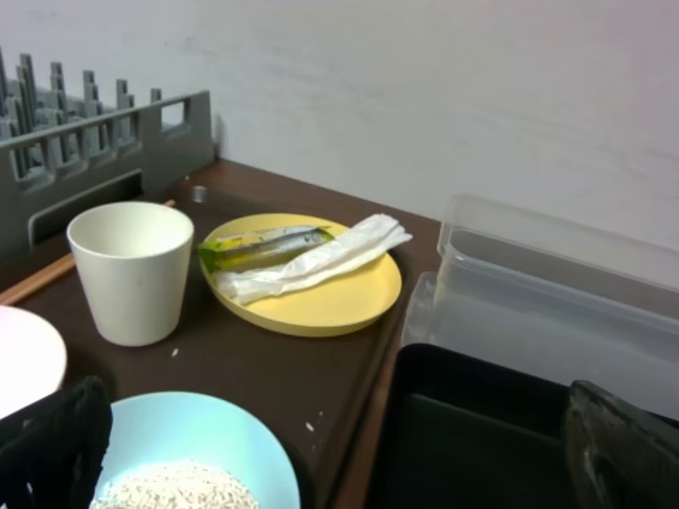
> What distance separates the yellow plate at (x=341, y=300) from the camera? Round it.
About 16 inches
> What distance separates the pale blue bowl at (x=241, y=433) from the camera? Round it.
About 10 inches
> What distance separates pixel (x=135, y=324) from the camera? Round it.
About 12 inches
> What distance separates the wrapper at (x=292, y=253) from the camera? Round it.
About 17 inches
> What distance separates the white cup at (x=132, y=269) from the camera? Round it.
About 11 inches
> What distance separates the brown tray at (x=292, y=371) from the camera? Round it.
About 13 inches
> Going by depth from the camera, is pixel (x=136, y=450) the nearer one relative to pixel (x=666, y=69)? (Y/N)
Y
